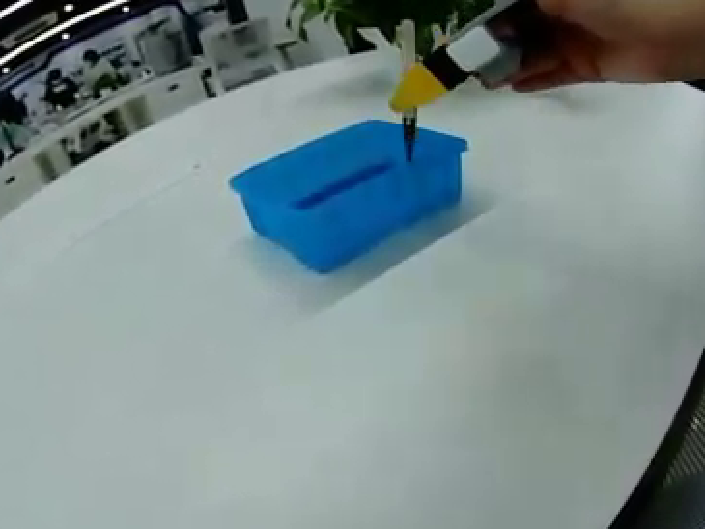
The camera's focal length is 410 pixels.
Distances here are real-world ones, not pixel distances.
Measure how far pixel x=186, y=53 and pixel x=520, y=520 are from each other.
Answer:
3441 mm
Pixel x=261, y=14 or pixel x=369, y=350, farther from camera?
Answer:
pixel x=261, y=14
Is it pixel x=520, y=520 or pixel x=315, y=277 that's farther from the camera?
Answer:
pixel x=315, y=277
